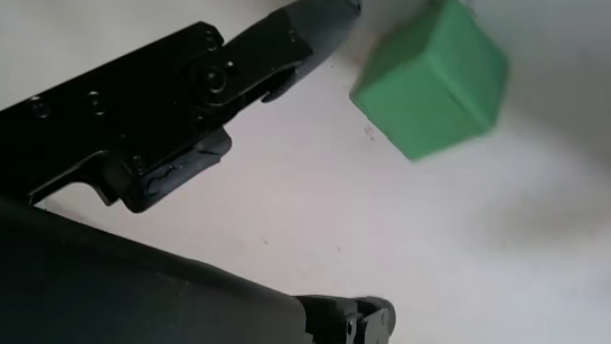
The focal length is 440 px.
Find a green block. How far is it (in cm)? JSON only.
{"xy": [433, 80], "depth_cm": 18.5}
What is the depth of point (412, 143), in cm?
21.8
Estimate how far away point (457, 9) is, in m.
0.198
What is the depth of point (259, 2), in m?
0.252
